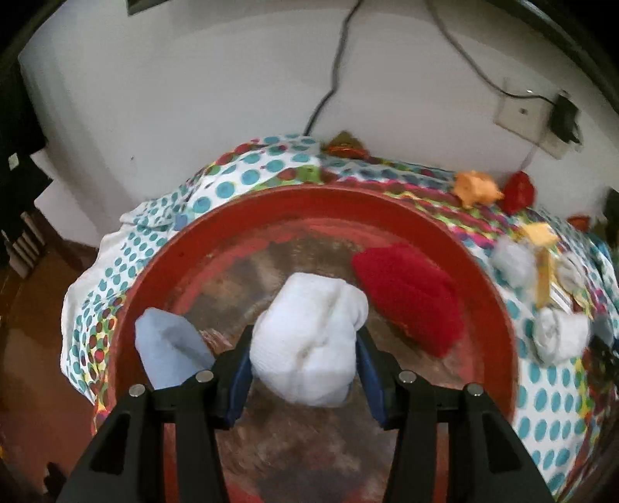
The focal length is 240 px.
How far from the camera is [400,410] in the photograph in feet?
0.208

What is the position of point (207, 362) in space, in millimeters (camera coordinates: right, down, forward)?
(-67, 66, 145)

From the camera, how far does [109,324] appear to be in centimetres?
27.6

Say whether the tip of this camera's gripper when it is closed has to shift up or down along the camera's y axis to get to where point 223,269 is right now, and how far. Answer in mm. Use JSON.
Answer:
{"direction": "up", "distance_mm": 33}

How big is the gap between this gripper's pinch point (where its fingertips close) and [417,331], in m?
0.084

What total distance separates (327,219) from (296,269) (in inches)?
2.70

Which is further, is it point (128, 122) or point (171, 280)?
point (128, 122)

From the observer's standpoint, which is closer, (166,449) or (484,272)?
(166,449)

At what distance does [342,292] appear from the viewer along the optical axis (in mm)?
108

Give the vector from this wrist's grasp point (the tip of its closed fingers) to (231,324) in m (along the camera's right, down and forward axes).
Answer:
(-0.061, 0.013, 0.056)

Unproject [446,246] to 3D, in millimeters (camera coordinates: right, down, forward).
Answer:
(131, -19, 193)

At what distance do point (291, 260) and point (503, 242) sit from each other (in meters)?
0.226

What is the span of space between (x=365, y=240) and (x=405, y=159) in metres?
0.200

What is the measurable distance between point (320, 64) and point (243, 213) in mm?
238

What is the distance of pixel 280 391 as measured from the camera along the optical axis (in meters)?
0.088

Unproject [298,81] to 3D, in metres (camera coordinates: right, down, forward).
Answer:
(-0.010, -0.266, 0.263)

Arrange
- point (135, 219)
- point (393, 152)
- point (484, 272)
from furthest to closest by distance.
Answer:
point (135, 219) > point (393, 152) > point (484, 272)

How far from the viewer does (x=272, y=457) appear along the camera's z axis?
126mm

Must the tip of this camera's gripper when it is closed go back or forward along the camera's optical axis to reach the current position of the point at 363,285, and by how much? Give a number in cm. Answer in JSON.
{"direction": "forward", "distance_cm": 7.2}

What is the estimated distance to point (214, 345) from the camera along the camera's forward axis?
0.176 m

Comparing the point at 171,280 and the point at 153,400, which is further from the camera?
the point at 171,280

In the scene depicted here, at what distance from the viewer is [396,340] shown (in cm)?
17.4

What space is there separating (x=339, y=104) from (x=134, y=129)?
0.438 m

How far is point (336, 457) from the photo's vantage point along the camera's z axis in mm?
125

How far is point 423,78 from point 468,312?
0.297 meters

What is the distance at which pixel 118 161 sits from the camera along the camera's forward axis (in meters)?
0.435

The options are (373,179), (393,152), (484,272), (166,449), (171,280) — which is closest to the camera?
(166,449)
